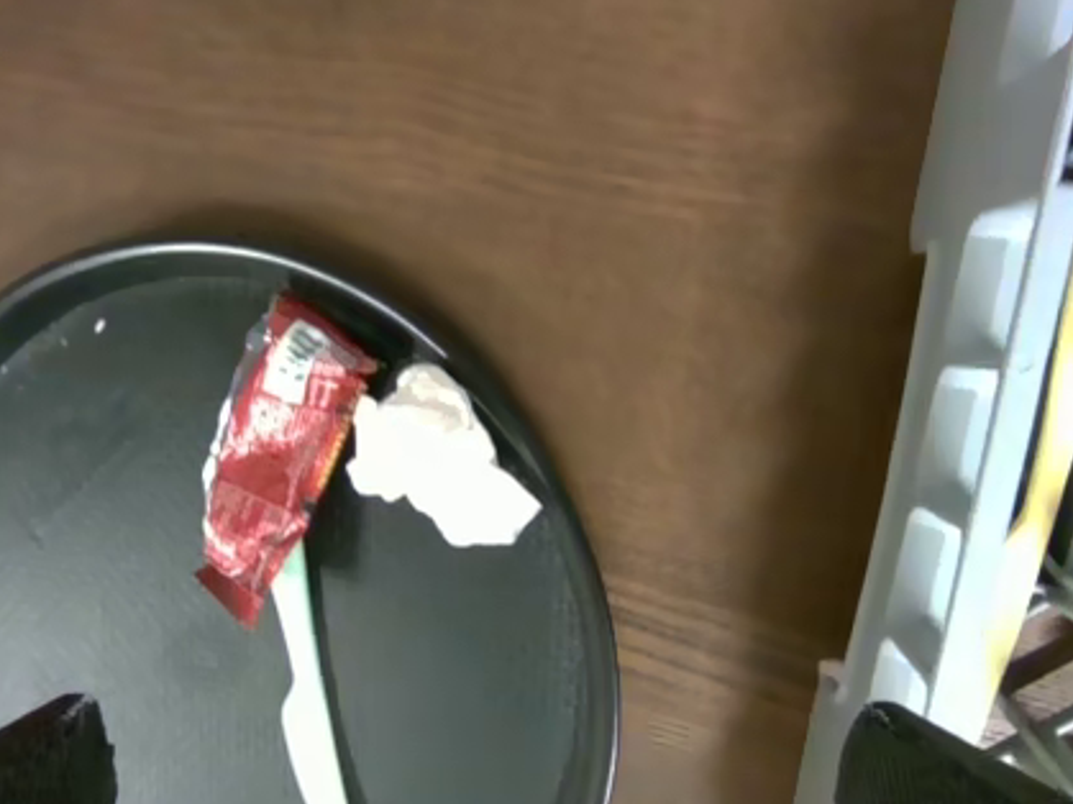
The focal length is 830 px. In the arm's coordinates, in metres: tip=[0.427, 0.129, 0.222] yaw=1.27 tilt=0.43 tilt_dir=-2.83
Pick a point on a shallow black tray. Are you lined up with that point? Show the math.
Shallow black tray: at (37, 597)
Spot straight below the gripper: (635, 485)
Offset right in the picture ≈ -0.282 m
Offset up in the picture ≈ -0.067 m
Picture right, in the arm's axes = (cos(yaw), sin(yaw)) = (cos(1.27), sin(1.27)) = (0.296, 0.955)
Picture up, in the arm's axes = (-sin(yaw), cos(yaw)) = (-0.955, 0.296)
Move = offset right × picture right + offset up × picture up = -0.282 × (0.296, 0.955) + (-0.067) × (-0.955, 0.296) = (-0.019, -0.289) m
Target = tip + move = (0.427, 0.129) + (-0.019, -0.289) = (0.408, -0.160) m
Length of the move = √((-0.019)² + (-0.289)²) = 0.290 m
Lined up (within 0.02 m)? 0.290 ≥ 0.02, so no
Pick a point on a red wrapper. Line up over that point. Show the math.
Red wrapper: at (298, 380)
Spot straight below the gripper: (635, 485)
Offset right in the picture ≈ -0.130 m
Offset up in the picture ≈ 0.039 m
Picture right, in the arm's axes = (cos(yaw), sin(yaw)) = (cos(1.27), sin(1.27)) = (0.296, 0.955)
Picture up, in the arm's axes = (-sin(yaw), cos(yaw)) = (-0.955, 0.296)
Move = offset right × picture right + offset up × picture up = -0.130 × (0.296, 0.955) + 0.039 × (-0.955, 0.296) = (-0.076, -0.113) m
Target = tip + move = (0.427, 0.129) + (-0.076, -0.113) = (0.351, 0.016) m
Length of the move = √((-0.076)² + (-0.113)²) = 0.136 m
Lined up to begin with (within 0.02 m)? 0.136 ≥ 0.02, so no
